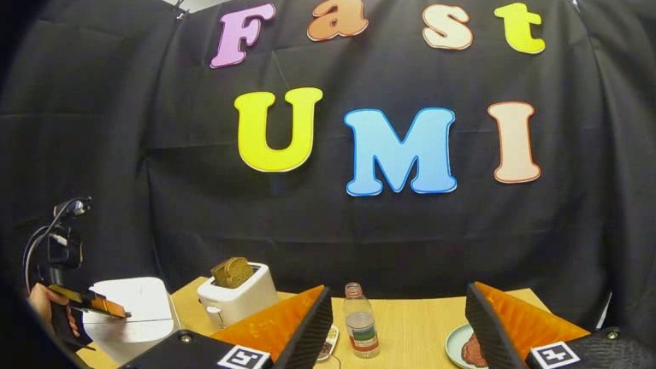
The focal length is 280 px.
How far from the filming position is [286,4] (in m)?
0.915

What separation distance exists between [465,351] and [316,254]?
607 mm

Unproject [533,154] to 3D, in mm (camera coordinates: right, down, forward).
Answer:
(668, -111, 720)

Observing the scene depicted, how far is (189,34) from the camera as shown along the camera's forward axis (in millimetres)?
881

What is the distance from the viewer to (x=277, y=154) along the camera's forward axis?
94.2 cm

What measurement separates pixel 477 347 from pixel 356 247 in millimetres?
538

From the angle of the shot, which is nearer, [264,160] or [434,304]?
[434,304]

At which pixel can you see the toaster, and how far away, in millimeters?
(236, 292), 580 millimeters

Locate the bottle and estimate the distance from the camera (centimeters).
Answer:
[361,322], 48.2 centimeters

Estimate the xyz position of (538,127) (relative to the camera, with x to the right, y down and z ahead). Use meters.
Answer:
(0.697, -0.219, 0.711)

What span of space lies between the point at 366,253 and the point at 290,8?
1115 mm

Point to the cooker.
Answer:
(135, 322)

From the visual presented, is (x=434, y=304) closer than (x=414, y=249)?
Yes

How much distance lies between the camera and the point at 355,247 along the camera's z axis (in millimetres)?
895

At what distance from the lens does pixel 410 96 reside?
2.762ft

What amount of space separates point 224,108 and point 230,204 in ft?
1.294

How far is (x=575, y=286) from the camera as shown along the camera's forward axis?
2.050ft

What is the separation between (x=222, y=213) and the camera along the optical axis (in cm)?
99.0

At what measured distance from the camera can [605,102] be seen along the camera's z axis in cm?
57.1

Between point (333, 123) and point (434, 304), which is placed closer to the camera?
point (434, 304)

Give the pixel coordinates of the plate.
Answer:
(453, 351)
